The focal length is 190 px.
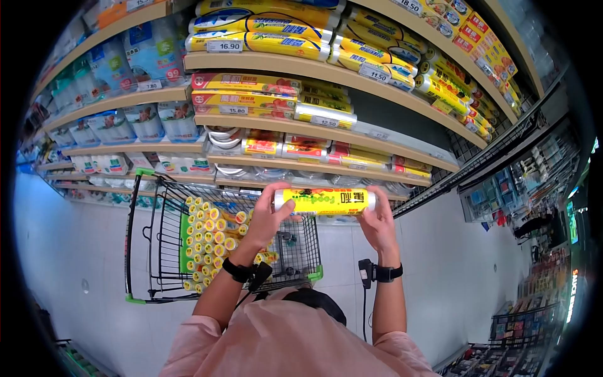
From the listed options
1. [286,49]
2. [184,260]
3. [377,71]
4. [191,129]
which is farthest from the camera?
[184,260]

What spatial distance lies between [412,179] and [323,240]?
0.923 metres

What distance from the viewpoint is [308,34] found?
33.4cm

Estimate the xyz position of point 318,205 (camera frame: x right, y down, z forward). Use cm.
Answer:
(1.8, 1.6, 38.8)

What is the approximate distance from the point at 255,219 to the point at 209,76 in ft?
1.368

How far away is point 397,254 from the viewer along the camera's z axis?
1.278 ft

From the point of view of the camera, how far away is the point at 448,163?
2.534 ft

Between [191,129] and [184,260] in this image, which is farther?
[184,260]

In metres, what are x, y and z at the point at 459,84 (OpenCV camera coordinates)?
(0.489, -0.370, 0.410)

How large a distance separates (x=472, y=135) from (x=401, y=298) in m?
0.726

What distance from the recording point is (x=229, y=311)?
13.08 inches

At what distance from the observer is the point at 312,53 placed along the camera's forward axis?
36.6 centimetres

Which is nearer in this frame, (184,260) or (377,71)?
(377,71)

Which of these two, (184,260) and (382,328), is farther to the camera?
(184,260)

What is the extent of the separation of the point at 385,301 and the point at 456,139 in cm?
99.3

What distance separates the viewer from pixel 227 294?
333 millimetres

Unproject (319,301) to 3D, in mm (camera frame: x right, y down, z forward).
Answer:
(31, 324, 545)

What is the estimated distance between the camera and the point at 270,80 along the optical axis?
1.488ft

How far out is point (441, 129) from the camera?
903 mm

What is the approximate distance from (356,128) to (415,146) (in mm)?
294

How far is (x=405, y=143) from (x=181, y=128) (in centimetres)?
86.5

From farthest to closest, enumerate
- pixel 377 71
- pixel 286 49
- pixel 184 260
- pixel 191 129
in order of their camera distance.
pixel 184 260, pixel 191 129, pixel 377 71, pixel 286 49

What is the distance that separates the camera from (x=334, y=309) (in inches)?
20.90
